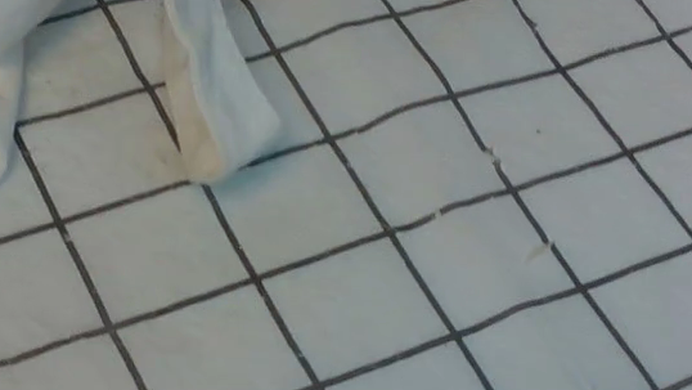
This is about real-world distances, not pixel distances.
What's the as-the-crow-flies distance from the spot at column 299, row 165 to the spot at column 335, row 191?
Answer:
1.4 cm
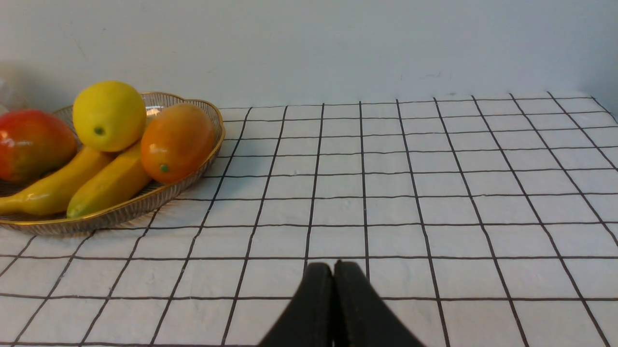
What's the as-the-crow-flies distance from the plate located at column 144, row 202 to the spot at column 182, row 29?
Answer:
27.0 cm
